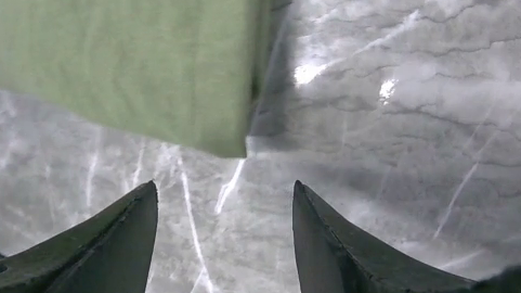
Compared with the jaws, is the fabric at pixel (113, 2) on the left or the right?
left
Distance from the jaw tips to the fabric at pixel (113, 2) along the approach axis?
around 6.1 cm
